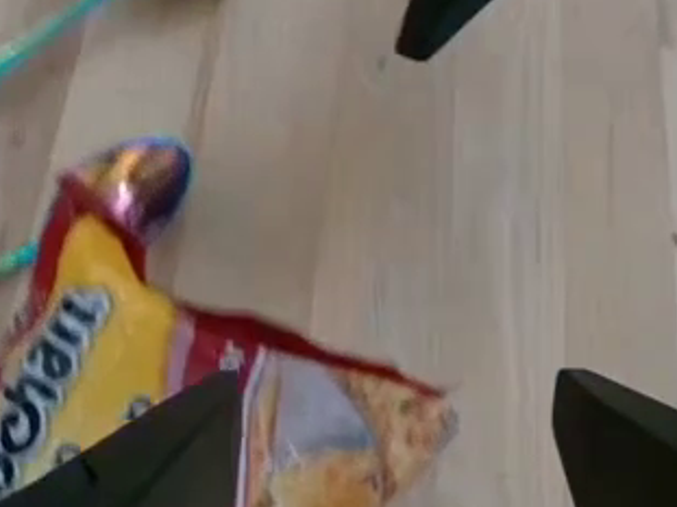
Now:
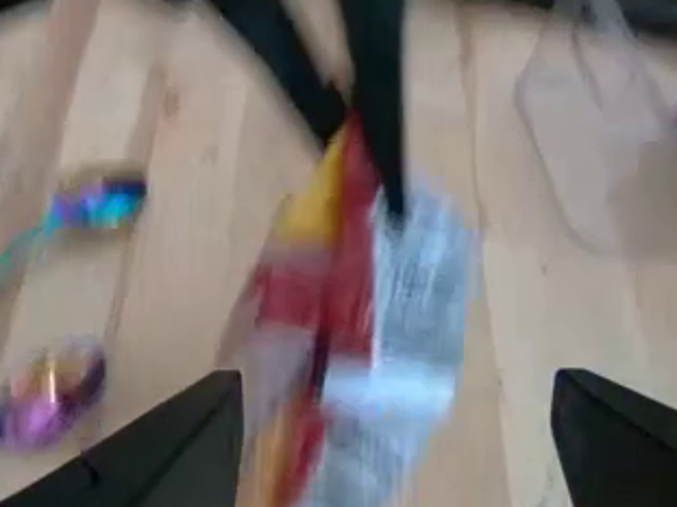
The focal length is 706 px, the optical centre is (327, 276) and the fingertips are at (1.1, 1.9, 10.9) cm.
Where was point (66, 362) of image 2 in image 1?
[144, 162]
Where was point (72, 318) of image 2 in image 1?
[143, 111]
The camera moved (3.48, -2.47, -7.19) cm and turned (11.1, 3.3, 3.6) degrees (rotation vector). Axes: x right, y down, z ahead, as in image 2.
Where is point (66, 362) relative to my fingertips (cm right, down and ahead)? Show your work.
Match in image 1: (144, 162)
Lens distortion: small
With the camera's turn undone = (144, 162) rotated by (-11.1, -3.3, -3.6) degrees = (99, 312)
Disparity in y = 312 - 362 = -50 px
Pixels from centre = 312 - 276 = 36 px
Depth = (focal length * move down - pixels from centre * move ahead) / disparity = (706 * (-2.47) - 36 * (-7.19)) / (-50) = (-1743.82 - (-258.84)) / (-50) = -1484.98 / (-50) = 29.7 cm
Right of the camera = (x - centre x) * depth / focal length = (66 - 327) * 29.7 / 706 = -11.0 cm
Down from the camera = (y - centre y) * depth / focal length = (362 - 276) * 29.7 / 706 = 3.6 cm
Offset = (right, down, depth) - fingertips = (-11.0, 3.6, 29.7) - (1.1, 1.9, 10.9) = (-12.1, 1.7, 18.8) cm
If I closed now, would that point be between the fingertips? no
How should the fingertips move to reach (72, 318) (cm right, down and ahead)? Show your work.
Match in image 1: (143, 111)
Lens distortion: small
With the camera's turn undone = (143, 111) rotated by (-11.1, -3.3, -3.6) degrees = (98, 262)
Disparity in y = 262 - 318 = -56 px
Pixels from centre = 262 - 276 = -14 px
Depth = (focal length * move down - pixels from centre * move ahead) / disparity = (706 * (-2.47) - (-14) * (-7.19)) / (-56) = (-1743.82 - 100.66) / (-56) = -1844.48 / (-56) = 32.9 cm
Right of the camera = (x - centre x) * depth / focal length = (72 - 327) * 32.9 / 706 = -11.9 cm
Down from the camera = (y - centre y) * depth / focal length = (318 - 276) * 32.9 / 706 = 2.0 cm
Offset = (right, down, depth) - fingertips = (-11.9, 2.0, 32.9) - (1.1, 1.9, 10.9) = (-13.0, 0.1, 22.0) cm
If I closed now, would that point be between the fingertips? no
